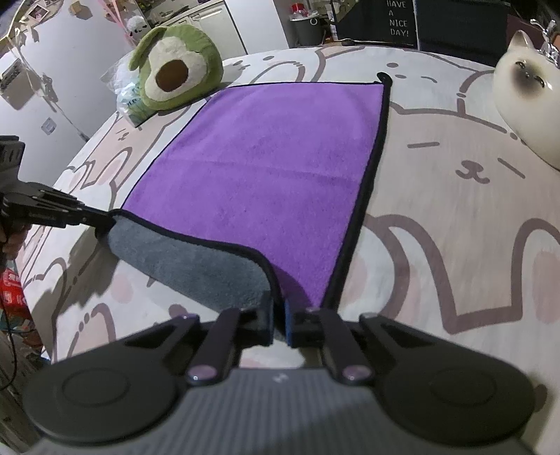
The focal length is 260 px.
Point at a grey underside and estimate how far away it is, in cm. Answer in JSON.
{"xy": [220, 280], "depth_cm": 18.4}
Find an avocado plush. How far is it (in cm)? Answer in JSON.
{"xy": [177, 59], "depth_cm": 36.8}
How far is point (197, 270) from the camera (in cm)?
20.1
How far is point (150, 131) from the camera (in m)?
0.425
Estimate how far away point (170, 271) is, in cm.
21.1
